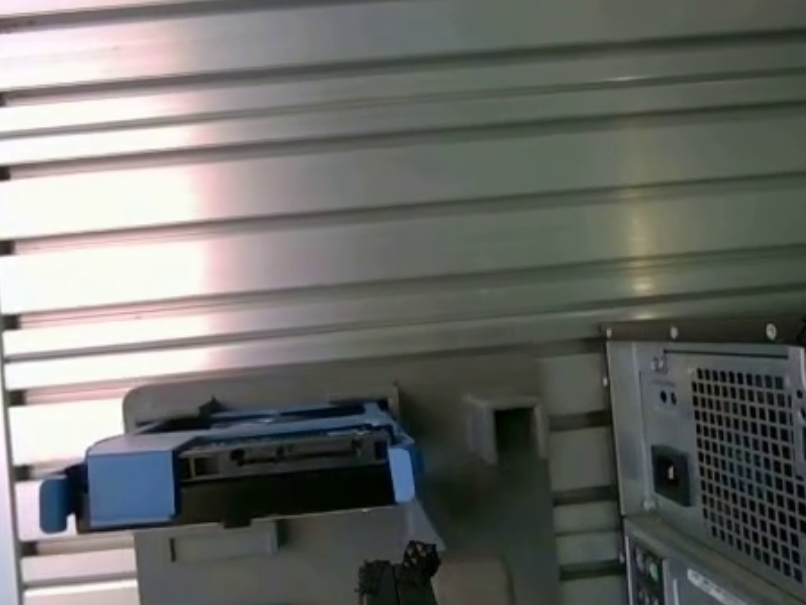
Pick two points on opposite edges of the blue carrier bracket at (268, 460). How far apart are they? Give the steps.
Physical span ≈ 11.1 cm
Opposite edges: (67, 469), (418, 455)
Span in pixels = √((418 − 67)² + (469 − 455)²) = 351 px
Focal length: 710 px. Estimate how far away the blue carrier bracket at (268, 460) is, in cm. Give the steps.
Depth = focal length × physical span / span in pixels = 710 × 11.1 / 351 = 22.5 cm
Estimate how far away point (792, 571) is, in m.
0.244
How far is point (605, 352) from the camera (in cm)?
37.8
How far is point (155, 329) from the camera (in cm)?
37.5
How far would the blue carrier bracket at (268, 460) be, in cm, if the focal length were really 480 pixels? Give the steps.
Depth = focal length × physical span / span in pixels = 480 × 11.1 / 351 = 15.2 cm
